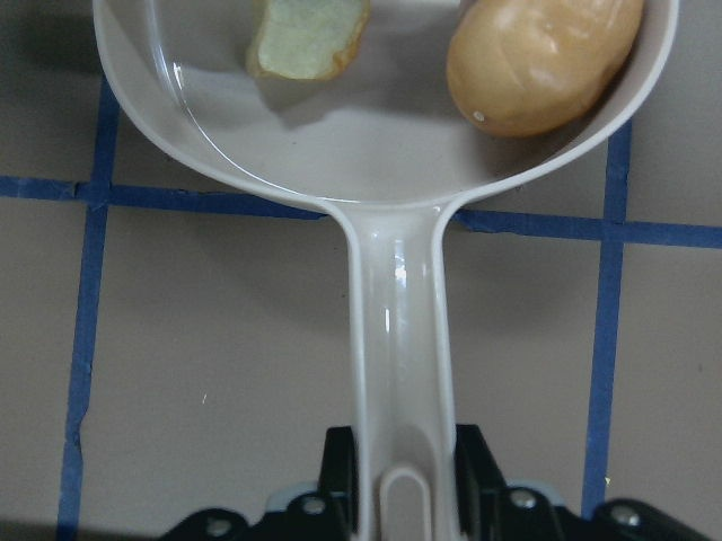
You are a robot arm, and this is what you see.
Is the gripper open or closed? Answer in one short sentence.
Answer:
The gripper is closed around a white handle.
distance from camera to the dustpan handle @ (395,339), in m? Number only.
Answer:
0.158
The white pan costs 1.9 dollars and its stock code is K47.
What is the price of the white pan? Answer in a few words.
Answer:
1.9 dollars
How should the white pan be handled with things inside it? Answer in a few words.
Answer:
Keep it level and move slowly.
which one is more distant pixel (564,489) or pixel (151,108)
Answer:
pixel (564,489)
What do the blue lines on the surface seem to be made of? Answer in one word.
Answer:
Tape
